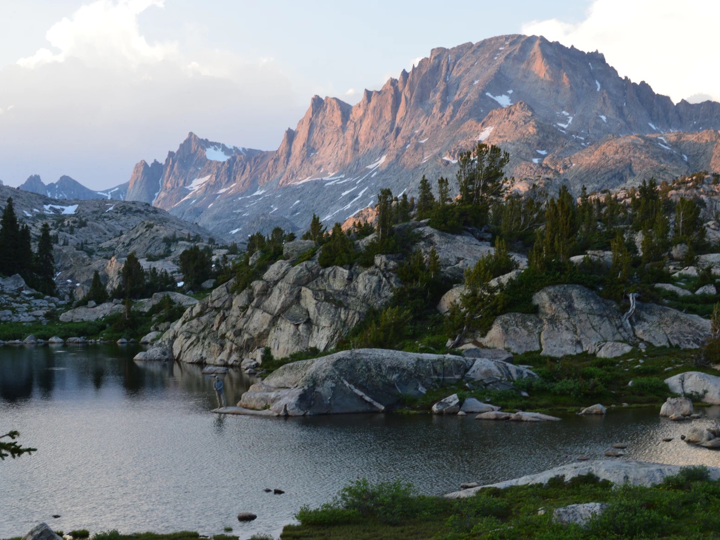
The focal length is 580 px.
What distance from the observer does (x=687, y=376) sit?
4889 cm

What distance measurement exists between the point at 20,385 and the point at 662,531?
64.2 m

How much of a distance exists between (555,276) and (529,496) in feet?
138

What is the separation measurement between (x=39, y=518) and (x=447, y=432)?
81.1ft

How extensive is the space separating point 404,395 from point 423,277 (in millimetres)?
25129

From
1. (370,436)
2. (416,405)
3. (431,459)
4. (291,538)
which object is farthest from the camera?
(416,405)

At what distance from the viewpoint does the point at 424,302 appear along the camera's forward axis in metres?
70.9

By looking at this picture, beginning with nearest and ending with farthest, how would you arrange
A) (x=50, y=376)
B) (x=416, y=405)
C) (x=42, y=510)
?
(x=42, y=510), (x=416, y=405), (x=50, y=376)

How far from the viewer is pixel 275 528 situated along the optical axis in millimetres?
23582

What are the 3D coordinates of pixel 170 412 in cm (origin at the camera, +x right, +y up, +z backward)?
(-1648, -1240, -5013)

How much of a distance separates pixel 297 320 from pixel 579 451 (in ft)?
150

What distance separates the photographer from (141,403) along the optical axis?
5419 centimetres

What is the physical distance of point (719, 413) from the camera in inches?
1697

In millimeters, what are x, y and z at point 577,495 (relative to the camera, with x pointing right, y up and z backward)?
(8675, -8996, -23139)

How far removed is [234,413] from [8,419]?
1806 cm

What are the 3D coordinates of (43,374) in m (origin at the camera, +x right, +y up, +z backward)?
(-38.84, -12.84, -70.53)

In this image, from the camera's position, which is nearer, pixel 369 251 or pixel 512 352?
pixel 512 352

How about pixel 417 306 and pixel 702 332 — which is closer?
pixel 702 332

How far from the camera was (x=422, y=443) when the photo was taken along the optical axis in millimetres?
37058

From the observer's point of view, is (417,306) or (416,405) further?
(417,306)

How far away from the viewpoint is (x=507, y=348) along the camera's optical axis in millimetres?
59045

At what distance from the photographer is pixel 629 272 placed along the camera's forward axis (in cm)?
6334

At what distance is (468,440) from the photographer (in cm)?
3742
